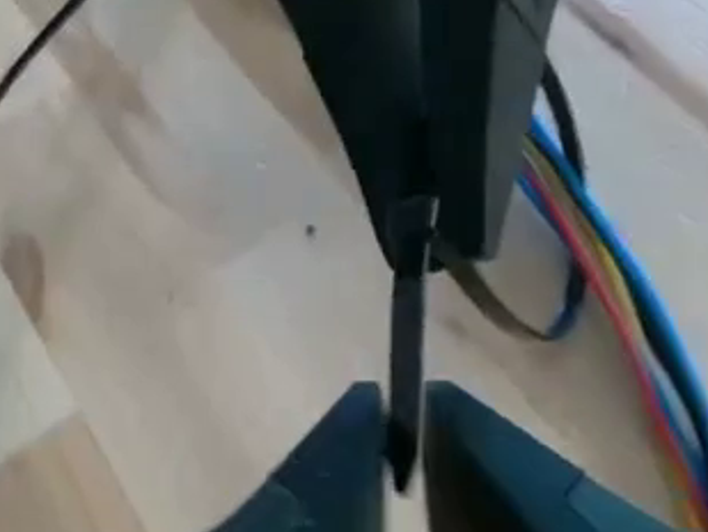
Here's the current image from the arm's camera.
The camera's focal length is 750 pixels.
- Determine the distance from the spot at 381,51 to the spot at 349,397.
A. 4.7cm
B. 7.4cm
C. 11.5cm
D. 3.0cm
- A
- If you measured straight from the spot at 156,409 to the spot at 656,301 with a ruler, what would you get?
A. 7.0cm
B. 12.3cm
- B
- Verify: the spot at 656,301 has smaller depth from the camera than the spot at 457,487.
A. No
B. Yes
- A
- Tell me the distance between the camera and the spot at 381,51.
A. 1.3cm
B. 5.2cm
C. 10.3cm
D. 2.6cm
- C
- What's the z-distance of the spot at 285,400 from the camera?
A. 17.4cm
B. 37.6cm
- A
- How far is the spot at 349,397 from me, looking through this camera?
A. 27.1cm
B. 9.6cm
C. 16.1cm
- B
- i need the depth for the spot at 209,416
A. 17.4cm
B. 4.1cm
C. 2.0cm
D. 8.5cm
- A
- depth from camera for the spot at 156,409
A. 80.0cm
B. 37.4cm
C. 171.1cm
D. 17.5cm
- D
